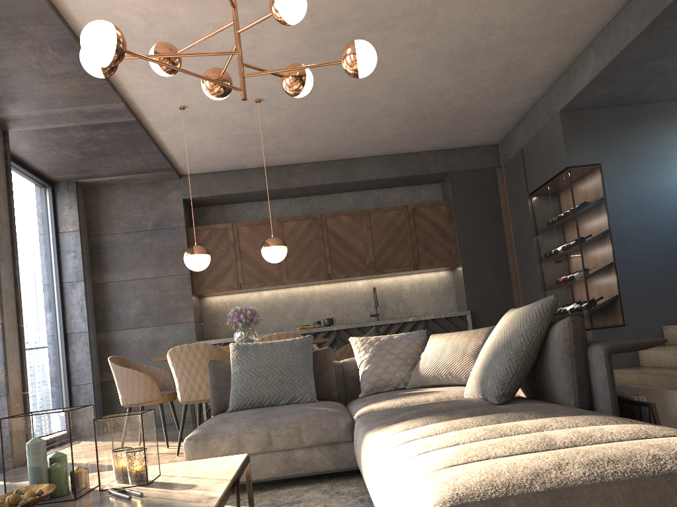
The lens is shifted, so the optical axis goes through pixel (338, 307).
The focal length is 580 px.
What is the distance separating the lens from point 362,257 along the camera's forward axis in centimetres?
748

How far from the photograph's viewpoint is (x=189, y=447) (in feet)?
9.31

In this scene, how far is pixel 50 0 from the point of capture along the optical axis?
3675 millimetres

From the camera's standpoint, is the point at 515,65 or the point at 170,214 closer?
the point at 515,65

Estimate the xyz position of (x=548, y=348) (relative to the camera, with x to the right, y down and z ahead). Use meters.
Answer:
(0.84, 0.17, 2.33)

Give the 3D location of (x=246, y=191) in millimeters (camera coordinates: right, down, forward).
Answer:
(-1150, -1457, 7335)

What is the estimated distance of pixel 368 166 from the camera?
24.4 ft

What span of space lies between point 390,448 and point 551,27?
14.0 feet

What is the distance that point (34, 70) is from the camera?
4391 mm

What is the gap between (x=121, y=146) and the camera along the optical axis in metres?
6.05

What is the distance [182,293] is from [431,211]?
333cm

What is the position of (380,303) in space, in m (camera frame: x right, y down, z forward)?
(0.56, -0.05, 7.79)

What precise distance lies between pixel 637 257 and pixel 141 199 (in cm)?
567

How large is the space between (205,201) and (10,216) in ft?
8.65

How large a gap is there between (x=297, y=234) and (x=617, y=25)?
4.15m

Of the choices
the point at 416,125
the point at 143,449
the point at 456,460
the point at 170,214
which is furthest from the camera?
the point at 170,214

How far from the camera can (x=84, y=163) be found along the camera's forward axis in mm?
6396

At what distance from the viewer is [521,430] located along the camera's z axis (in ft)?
5.44

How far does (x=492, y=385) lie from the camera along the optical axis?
2.33 metres

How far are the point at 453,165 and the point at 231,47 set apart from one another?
3783 millimetres

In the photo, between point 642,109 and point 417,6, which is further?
point 642,109

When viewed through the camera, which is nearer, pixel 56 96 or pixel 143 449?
pixel 143 449

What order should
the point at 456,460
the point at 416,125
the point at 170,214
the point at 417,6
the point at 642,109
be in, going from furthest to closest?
the point at 170,214 > the point at 416,125 > the point at 642,109 > the point at 417,6 > the point at 456,460
